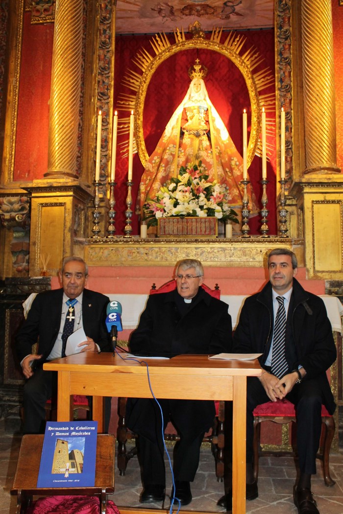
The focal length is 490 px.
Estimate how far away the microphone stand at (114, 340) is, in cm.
231.1
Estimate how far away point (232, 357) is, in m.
2.383
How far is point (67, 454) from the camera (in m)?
1.975
